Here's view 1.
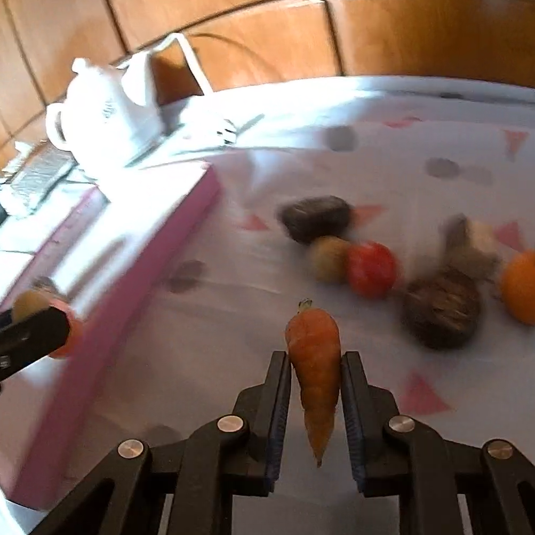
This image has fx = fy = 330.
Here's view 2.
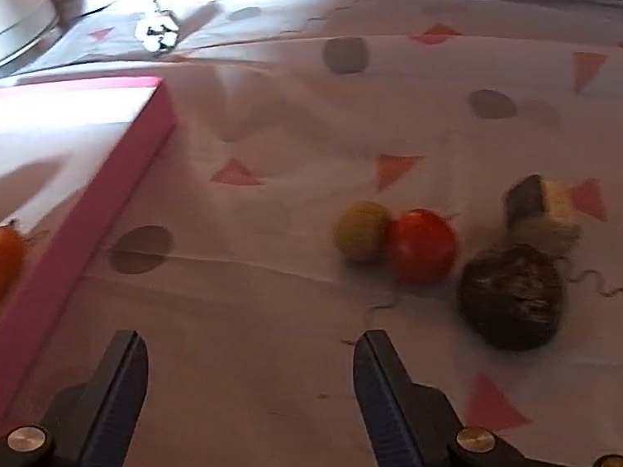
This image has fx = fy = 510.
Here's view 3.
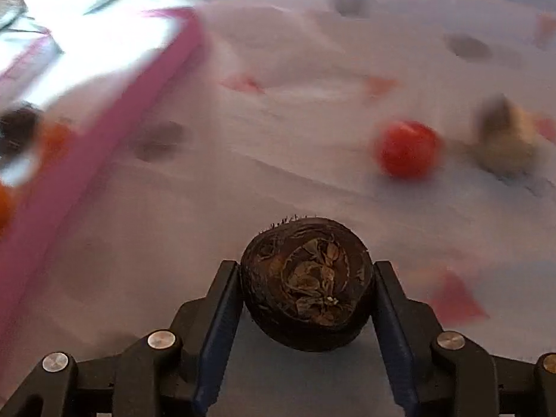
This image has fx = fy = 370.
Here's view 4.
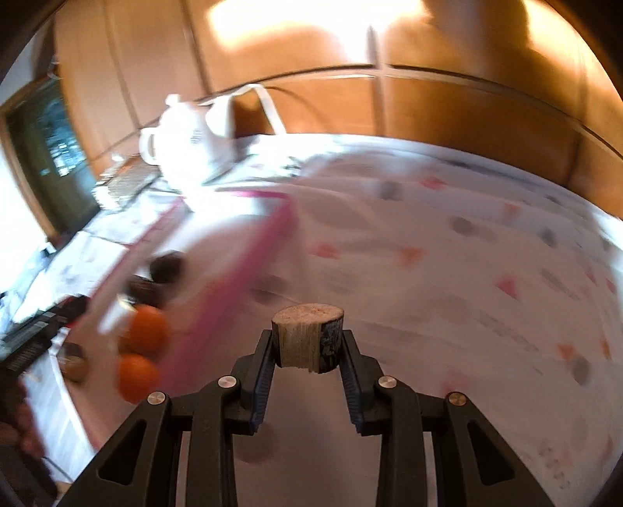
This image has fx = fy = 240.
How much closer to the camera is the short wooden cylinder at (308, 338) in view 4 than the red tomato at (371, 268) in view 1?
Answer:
7.1 centimeters
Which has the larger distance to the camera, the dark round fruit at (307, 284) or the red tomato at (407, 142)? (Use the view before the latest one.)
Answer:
The red tomato
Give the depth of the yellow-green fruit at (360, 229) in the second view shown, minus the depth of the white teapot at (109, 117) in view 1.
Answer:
-14.7 centimeters
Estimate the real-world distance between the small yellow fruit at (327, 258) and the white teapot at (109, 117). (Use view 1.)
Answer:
39.2 centimeters
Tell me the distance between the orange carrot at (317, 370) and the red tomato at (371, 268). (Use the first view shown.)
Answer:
7.3 centimeters
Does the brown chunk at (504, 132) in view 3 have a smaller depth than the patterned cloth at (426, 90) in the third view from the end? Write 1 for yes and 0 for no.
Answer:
1
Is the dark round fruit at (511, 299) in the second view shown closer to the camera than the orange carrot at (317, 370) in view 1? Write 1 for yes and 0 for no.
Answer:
0
